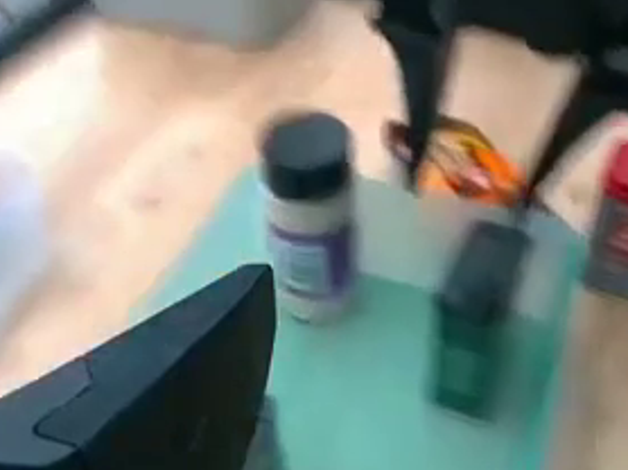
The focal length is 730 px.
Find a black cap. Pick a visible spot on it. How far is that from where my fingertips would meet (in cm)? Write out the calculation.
Where the fingertips would meet: at (492, 306), depth ≈ 11.0 cm
Black cap: at (306, 141), depth ≈ 34.6 cm
Ahead = object depth - fingertip depth = 34.6 - 11.0 = 23.6 cm
Right of the fingertips ≈ -6.6 cm
Down from the fingertips ≈ -3.7 cm
Distance = √(ahead² + right² + down²) = √(23.6² + (-6.6)² + (-3.7)²) = 24.8 cm
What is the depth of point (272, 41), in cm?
62.7
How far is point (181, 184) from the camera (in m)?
0.488
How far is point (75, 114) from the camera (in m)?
0.543
